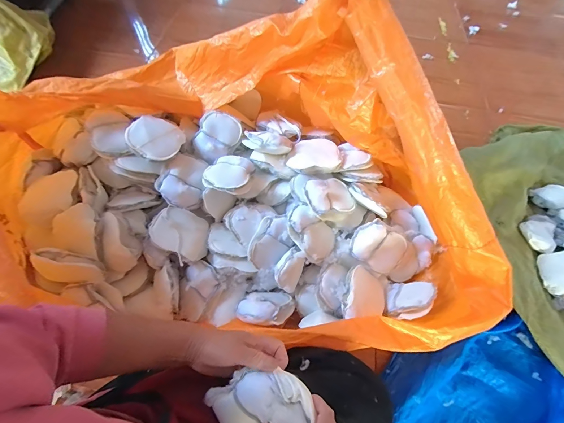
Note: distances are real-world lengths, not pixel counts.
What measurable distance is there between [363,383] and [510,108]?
1.584 metres

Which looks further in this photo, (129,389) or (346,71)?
(346,71)

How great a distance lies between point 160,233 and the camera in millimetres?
803

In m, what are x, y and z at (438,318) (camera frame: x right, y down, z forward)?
(0.450, 0.310, 0.798)

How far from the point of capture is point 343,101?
0.814m

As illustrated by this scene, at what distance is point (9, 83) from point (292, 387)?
1.561 metres

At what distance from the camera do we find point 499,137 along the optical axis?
4.128 ft

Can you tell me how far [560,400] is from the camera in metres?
0.783

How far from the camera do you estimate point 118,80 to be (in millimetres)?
892

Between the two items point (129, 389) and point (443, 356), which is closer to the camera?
point (129, 389)

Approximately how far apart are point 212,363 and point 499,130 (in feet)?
5.089

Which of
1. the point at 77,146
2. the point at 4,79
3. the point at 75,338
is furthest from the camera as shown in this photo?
the point at 4,79

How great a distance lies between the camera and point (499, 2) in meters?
1.875

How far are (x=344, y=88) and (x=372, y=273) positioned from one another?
566 millimetres

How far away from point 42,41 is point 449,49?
6.786ft

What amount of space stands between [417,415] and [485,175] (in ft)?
2.935

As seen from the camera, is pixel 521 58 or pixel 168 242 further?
pixel 521 58

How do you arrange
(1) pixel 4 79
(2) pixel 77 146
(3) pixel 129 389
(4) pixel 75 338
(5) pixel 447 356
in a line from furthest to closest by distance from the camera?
(1) pixel 4 79
(2) pixel 77 146
(5) pixel 447 356
(3) pixel 129 389
(4) pixel 75 338

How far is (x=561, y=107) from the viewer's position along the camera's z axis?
4.736 ft

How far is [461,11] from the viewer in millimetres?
1774

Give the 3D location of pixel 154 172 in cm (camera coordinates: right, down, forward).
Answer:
(-37.7, -11.5, 82.0)

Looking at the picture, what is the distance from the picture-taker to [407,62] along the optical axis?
1.927 ft

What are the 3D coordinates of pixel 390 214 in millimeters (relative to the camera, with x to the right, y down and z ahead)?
(374, 9, 959)
